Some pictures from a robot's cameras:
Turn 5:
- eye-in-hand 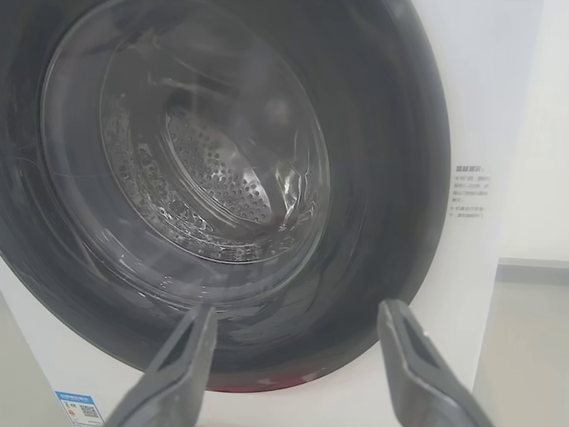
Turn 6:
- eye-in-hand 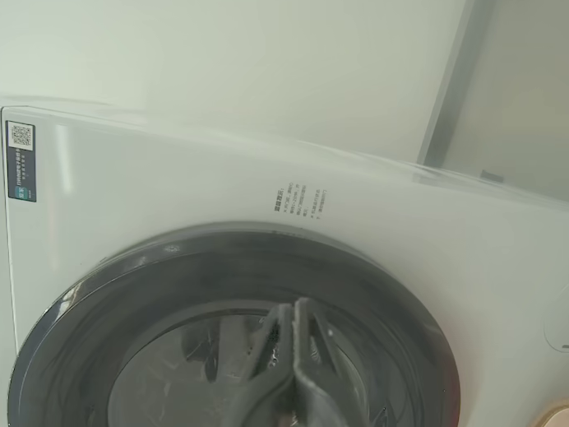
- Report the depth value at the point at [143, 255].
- About 0.315 meters
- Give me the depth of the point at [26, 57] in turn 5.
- About 0.353 meters
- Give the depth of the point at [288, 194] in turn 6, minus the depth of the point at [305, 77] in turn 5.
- 0.053 meters
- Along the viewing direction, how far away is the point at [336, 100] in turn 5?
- About 0.295 meters
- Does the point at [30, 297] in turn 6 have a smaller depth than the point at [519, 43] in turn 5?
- No
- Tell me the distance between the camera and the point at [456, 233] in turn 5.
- About 0.329 meters
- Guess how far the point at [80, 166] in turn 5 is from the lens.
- About 0.425 meters
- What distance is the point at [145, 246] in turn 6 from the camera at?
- About 0.318 meters
